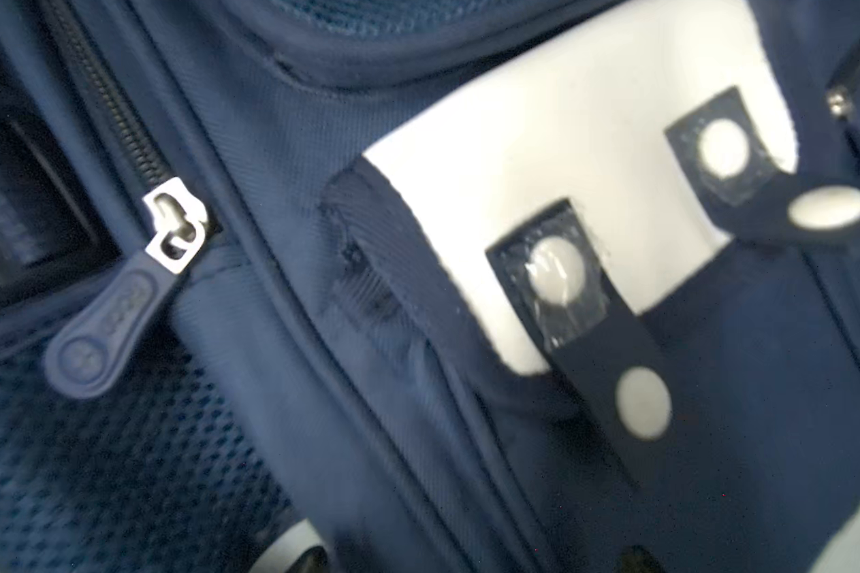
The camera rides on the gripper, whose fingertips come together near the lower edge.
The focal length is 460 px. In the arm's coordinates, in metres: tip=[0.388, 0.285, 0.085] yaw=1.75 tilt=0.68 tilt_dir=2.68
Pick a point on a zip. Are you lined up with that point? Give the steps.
Zip: pixel (91, 348)
Where the gripper would land, going straight down: (474, 572)
Error right in the image ≈ -0.070 m
Error up in the image ≈ 0.043 m
Image right, in the arm's axes = (cos(yaw), sin(yaw)) = (cos(1.75), sin(1.75)) = (-0.178, 0.984)
Image up, in the arm's axes = (-sin(yaw), cos(yaw)) = (-0.984, -0.178)
Move = error right × image right + error up × image up = -0.070 × (-0.178, 0.984) + 0.043 × (-0.984, -0.178) = (-0.030, -0.077) m
New position = tip + move = (0.388, 0.285) + (-0.030, -0.077) = (0.358, 0.208) m
Distance to move = √((-0.030)² + (-0.077)²) = 0.083 m
Lined up (within 0.02 m)? 0.083 ≥ 0.02, so no
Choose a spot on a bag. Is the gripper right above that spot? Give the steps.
Bag: pixel (486, 241)
Where the gripper would land, going straight down: (474, 572)
Error right in the image ≈ 0.000 m
Error up in the image ≈ 0.064 m
Image right, in the arm's axes = (cos(yaw), sin(yaw)) = (cos(1.75), sin(1.75)) = (-0.178, 0.984)
Image up, in the arm's axes = (-sin(yaw), cos(yaw)) = (-0.984, -0.178)
Move = error right × image right + error up × image up = 0.000 × (-0.178, 0.984) + 0.064 × (-0.984, -0.178) = (-0.063, -0.011) m
New position = tip + move = (0.388, 0.285) + (-0.063, -0.011) = (0.325, 0.274) m
Distance to move = √((-0.063)² + (-0.011)²) = 0.064 m
Lined up (within 0.02 m)? 0.064 ≥ 0.02, so no
